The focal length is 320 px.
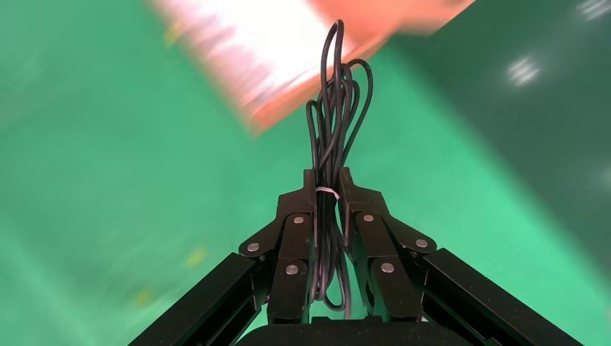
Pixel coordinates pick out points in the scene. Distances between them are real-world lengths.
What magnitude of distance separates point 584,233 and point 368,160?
0.868 ft

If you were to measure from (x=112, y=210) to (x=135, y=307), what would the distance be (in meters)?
0.106

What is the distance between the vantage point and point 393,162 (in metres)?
0.343

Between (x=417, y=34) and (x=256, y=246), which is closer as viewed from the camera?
(x=256, y=246)

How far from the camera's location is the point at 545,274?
0.351 m

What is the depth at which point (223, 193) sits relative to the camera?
0.342 meters

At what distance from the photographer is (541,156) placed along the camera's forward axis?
35.9cm

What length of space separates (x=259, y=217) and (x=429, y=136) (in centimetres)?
20.8

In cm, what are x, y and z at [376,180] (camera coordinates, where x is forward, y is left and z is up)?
(34.1, -7.5, -0.4)

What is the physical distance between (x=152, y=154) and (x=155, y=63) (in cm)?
10.0

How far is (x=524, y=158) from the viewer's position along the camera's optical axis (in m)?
0.357

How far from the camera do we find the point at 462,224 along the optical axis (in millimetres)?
347

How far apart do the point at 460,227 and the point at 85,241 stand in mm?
400

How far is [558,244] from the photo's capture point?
0.353 metres

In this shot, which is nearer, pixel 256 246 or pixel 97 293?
pixel 256 246

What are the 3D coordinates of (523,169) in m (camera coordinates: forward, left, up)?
(0.356, -0.247, 0.009)

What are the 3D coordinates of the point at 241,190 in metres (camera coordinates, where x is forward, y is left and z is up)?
(0.344, 0.073, -0.015)

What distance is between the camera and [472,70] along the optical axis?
36.1 centimetres

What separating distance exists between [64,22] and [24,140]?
132 millimetres

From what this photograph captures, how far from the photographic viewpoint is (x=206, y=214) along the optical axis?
1.115 feet

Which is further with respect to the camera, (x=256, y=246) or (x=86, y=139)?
(x=86, y=139)
